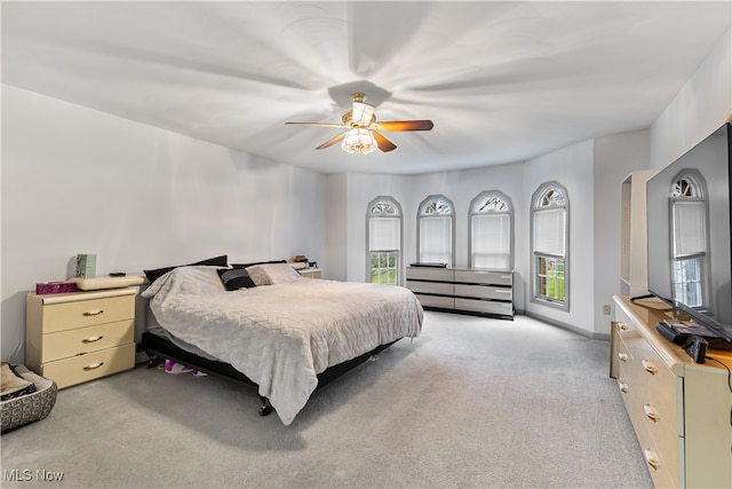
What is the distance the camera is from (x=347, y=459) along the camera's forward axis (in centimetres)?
187

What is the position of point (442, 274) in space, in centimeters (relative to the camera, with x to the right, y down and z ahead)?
(135, 53, 569)

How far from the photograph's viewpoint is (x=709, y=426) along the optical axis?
121 cm

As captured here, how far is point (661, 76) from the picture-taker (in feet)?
8.20

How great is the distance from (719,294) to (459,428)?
157 centimetres

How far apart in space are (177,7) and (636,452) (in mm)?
3677

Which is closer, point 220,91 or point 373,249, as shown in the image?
point 220,91

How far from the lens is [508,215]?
5.56 m

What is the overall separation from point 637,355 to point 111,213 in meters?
4.56

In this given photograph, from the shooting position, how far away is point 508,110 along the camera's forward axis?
317 cm

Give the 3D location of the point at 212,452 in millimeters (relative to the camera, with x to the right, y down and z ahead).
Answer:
(-920, 1245, 1923)

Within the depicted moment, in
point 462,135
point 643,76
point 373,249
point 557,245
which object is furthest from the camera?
point 373,249

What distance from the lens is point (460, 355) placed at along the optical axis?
355 centimetres

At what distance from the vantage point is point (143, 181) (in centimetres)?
356

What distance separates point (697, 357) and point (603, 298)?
132 inches

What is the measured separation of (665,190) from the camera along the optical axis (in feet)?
6.66

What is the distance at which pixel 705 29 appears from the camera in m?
1.94

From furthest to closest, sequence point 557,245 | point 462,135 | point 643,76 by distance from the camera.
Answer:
point 557,245, point 462,135, point 643,76

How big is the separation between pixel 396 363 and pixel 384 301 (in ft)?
2.20

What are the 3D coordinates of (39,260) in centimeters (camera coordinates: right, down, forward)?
(-290, 14, 286)

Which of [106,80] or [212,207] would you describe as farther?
[212,207]

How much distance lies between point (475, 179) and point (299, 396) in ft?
16.3
